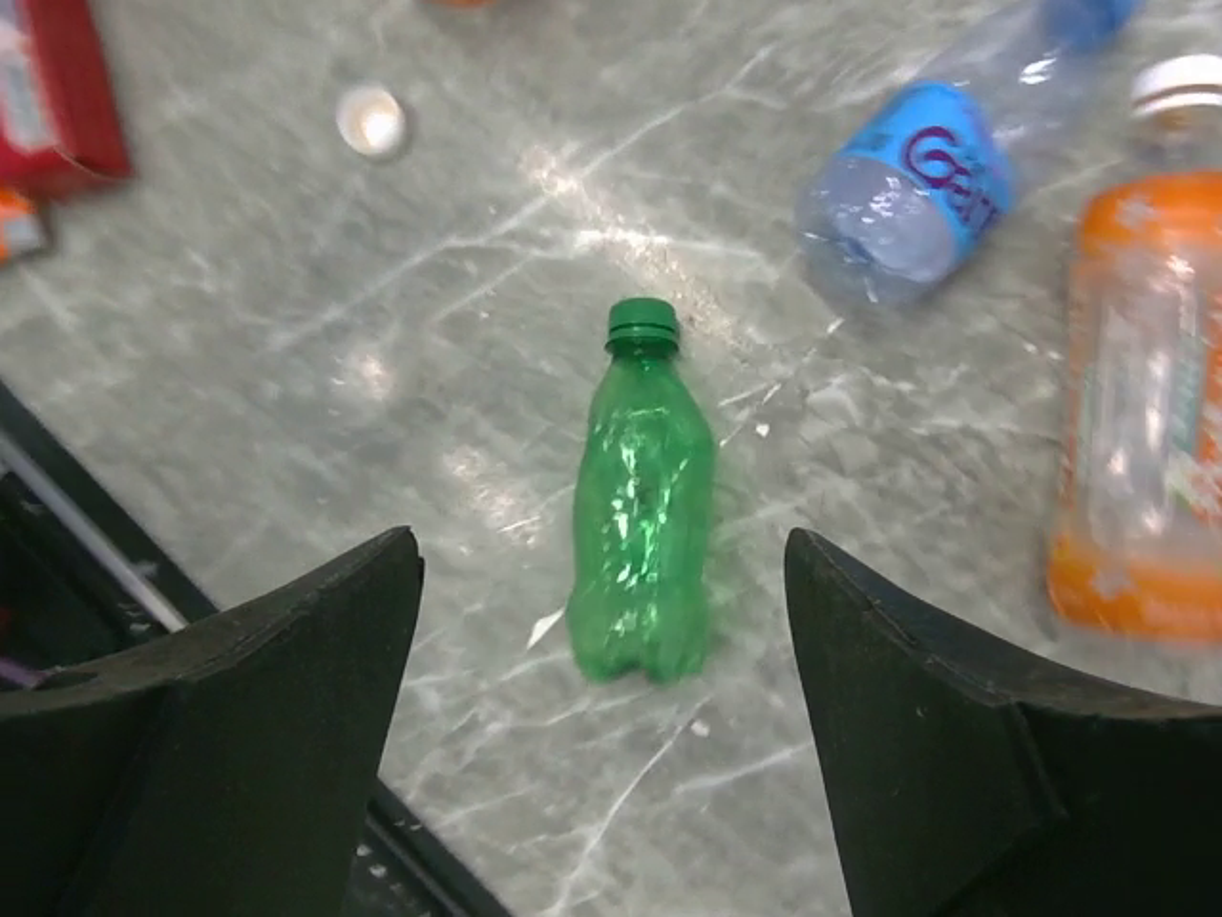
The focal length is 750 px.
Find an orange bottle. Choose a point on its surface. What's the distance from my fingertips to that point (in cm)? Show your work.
Where the fingertips would meet: pixel (598, 547), depth ≈ 14.9 cm
Orange bottle: pixel (1135, 564), depth ≈ 26.9 cm
Forward = object depth - fingertip depth = 26.9 - 14.9 = 12.0 cm
Right of the fingertips ≈ 19.0 cm
Down from the fingertips ≈ 2.1 cm
Straight-line distance = √(forward² + right² + down²) = √(12.0² + 19.0² + 2.1²) = 22.6 cm
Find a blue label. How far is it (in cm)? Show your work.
Pixel: (930, 134)
Opposite edges: (884, 107), (1002, 212)
Size in the image = √((1002 - 884)² + (212 - 107)²) = 158 px
Actual size ≈ 6.1 cm
Depth = focal length · actual size / size in the image = 750 · 6.1 / 158 = 29.0 cm
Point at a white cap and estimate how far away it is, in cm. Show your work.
Pixel: (1180, 81)
Opposite edges: (1173, 59), (1180, 106)
Size in the image = √((1180 - 1173)² + (106 - 59)²) = 48 px
Actual size ≈ 1.9 cm
Depth = focal length · actual size / size in the image = 750 · 1.9 / 48 = 29.7 cm
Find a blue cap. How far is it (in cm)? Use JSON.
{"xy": [1072, 27], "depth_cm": 30.1}
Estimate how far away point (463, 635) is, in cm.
36.5
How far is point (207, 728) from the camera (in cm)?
7.6
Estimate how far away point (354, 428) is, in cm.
37.0
